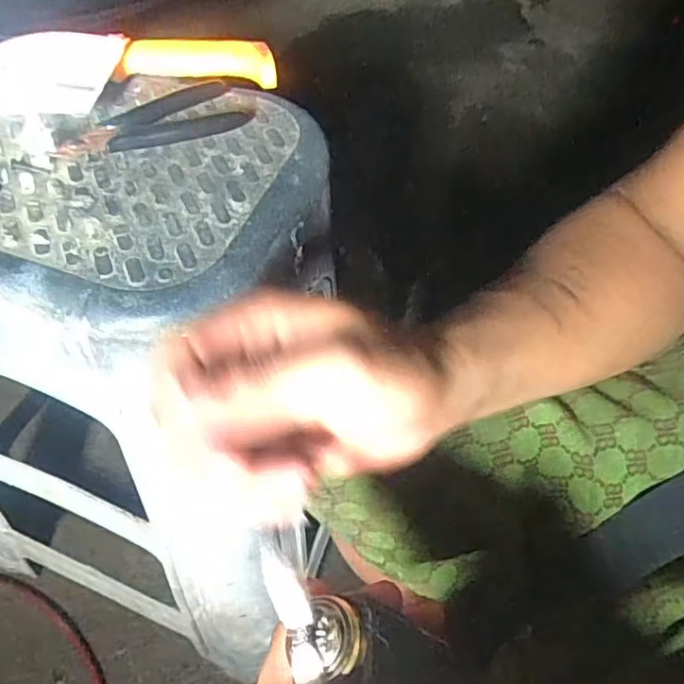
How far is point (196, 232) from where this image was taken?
33.1 cm

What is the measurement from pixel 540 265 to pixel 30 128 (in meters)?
0.320

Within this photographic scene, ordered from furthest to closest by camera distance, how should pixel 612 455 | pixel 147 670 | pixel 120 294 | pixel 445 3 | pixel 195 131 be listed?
pixel 445 3 > pixel 147 670 > pixel 195 131 > pixel 612 455 > pixel 120 294

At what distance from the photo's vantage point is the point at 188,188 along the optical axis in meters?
0.354

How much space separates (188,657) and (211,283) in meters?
0.595

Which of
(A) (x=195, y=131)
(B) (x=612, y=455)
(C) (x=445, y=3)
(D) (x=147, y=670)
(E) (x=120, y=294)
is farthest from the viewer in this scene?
(C) (x=445, y=3)

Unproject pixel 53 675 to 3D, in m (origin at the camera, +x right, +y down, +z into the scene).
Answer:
(-0.349, 0.400, 0.689)

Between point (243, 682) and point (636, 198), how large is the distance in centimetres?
65.9

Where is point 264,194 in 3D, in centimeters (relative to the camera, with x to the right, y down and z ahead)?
(-4.8, -9.0, 35.6)

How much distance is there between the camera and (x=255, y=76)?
0.408 metres

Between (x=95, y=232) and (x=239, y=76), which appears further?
(x=239, y=76)

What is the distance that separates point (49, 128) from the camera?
1.208 ft

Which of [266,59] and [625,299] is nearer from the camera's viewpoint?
[625,299]

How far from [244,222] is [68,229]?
10.0cm

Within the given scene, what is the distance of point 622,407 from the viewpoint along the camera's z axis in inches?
13.32

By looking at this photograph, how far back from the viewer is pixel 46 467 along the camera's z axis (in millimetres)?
496

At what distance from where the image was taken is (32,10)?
2.566ft

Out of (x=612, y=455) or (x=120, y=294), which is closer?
(x=120, y=294)

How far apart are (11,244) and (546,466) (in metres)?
0.319

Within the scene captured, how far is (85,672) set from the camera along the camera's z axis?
0.696 metres

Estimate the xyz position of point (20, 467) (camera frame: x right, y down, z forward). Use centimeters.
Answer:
(-28.9, 11.1, 50.9)

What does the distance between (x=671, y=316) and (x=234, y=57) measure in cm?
32.4

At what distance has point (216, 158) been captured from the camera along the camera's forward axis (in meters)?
0.374
